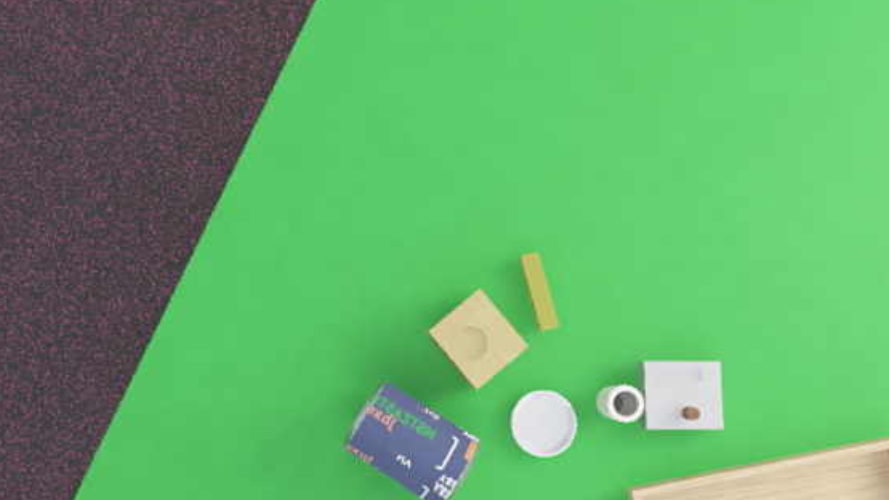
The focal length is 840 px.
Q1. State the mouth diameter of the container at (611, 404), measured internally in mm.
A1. 24

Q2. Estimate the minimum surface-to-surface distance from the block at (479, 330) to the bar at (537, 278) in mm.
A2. 25

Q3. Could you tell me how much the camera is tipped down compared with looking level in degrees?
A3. 81

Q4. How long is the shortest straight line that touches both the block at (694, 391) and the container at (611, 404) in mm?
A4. 12

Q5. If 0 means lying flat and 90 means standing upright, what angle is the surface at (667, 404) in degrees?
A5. 0

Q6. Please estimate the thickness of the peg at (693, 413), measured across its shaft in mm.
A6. 13

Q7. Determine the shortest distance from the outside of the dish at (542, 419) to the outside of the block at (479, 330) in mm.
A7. 37

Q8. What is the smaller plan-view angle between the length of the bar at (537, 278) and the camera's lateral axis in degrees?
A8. 75

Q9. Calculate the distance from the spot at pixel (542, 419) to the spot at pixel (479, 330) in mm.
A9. 114

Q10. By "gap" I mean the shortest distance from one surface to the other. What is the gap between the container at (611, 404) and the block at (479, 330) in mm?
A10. 86

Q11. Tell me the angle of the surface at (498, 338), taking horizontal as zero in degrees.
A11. 0

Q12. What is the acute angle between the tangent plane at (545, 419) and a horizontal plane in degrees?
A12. 0

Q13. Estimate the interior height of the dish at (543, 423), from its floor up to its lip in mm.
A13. 8

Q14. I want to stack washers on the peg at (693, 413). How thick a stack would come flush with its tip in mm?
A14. 16

